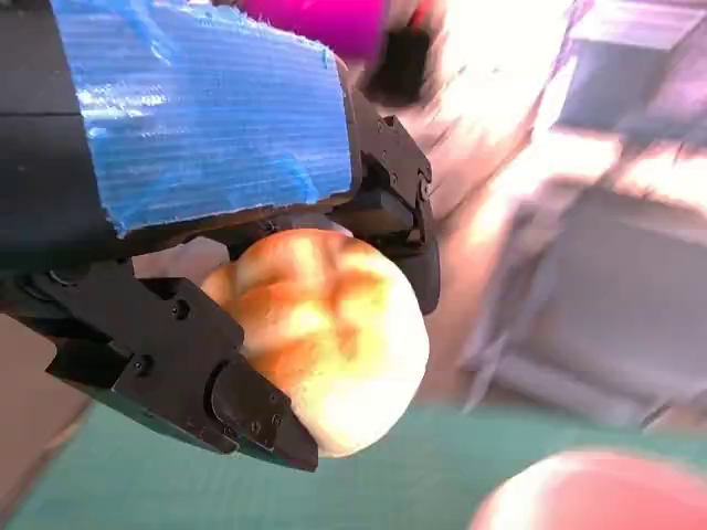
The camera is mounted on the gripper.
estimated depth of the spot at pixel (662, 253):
29 inches
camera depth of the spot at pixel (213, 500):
12 inches
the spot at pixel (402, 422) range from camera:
16 inches
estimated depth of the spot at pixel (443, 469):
14 inches
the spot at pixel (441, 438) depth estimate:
15 inches
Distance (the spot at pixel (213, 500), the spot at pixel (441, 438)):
8 inches
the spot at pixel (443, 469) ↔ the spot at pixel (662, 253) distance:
25 inches
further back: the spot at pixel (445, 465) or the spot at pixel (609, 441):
The spot at pixel (609, 441)
